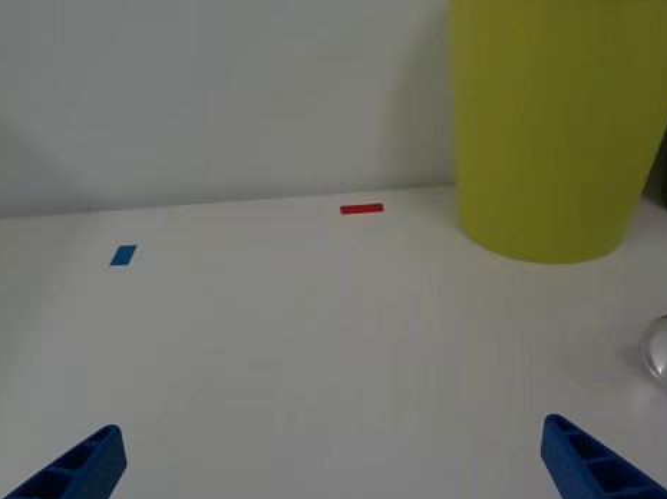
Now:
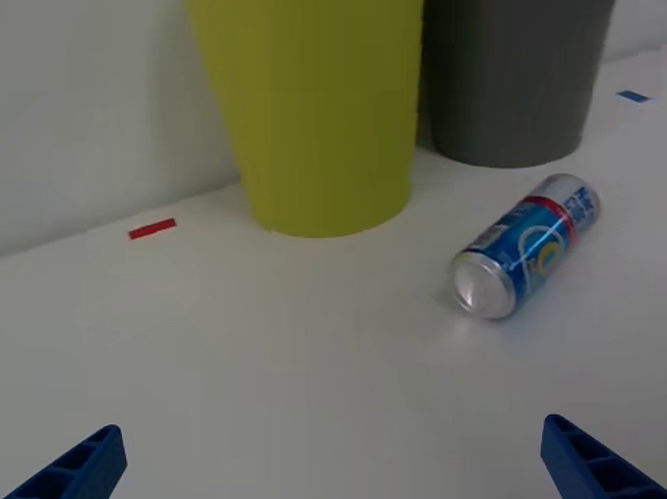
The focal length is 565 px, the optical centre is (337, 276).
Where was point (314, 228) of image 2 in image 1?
[514, 250]
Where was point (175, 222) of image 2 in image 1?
[384, 208]
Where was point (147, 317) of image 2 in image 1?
[339, 290]
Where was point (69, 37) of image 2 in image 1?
[340, 29]
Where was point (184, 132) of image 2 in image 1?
[414, 131]
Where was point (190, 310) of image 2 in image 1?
[378, 295]
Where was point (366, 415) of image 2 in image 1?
[518, 444]
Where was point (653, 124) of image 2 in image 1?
out of view
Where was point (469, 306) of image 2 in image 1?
[659, 373]
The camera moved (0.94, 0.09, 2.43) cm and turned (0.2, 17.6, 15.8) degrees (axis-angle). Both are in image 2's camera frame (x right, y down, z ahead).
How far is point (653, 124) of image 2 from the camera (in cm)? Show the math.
In image 1: out of view, so can't triangulate
Depth ≈ 60.2 cm
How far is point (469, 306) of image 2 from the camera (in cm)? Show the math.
In image 1: (659, 373)
Lens distortion: small
With the camera's turn undone = (659, 373) rotated by (-0.2, -17.6, -15.8) degrees = (472, 305)
Shift in x = 472 − 469 = 3 px, too small to triangulate
Depth ≈ 39.6 cm
